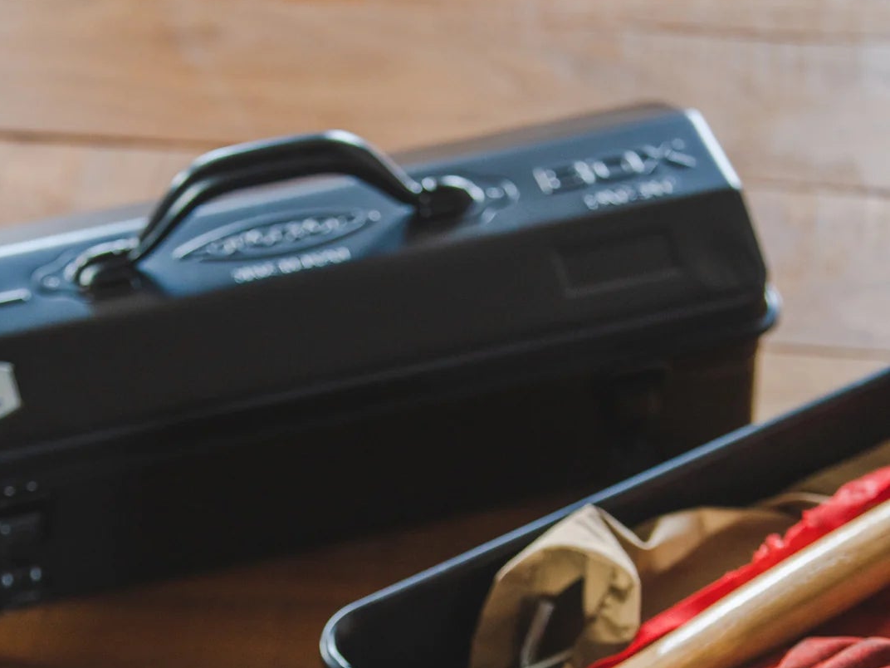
* **object length the black carry handle located at (269, 173):** 6.7 in
* **camera-to-black carry handle located at (269, 173) distance:** 46.0 in
